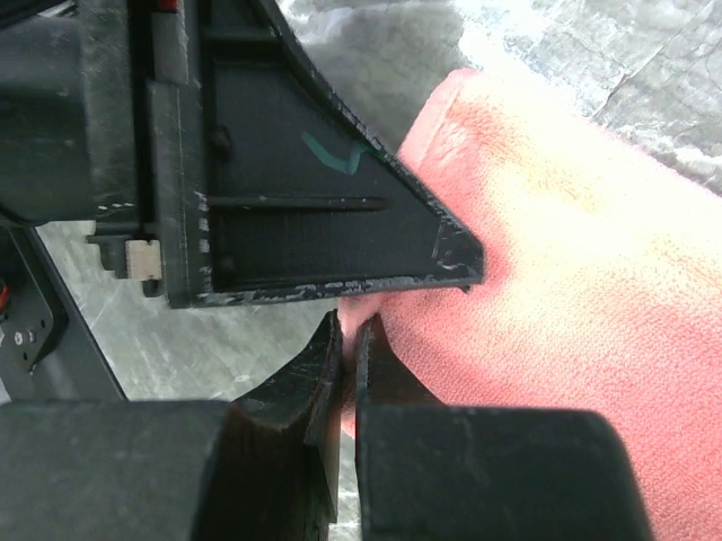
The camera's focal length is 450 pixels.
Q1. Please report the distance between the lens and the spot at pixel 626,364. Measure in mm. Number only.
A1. 130

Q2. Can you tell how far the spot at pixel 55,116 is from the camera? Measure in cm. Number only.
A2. 10.8

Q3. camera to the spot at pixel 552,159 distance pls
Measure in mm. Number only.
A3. 134

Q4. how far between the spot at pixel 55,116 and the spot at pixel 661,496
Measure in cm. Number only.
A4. 19.4

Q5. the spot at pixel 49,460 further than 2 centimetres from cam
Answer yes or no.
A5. Yes.

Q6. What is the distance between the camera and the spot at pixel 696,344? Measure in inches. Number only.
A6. 4.9

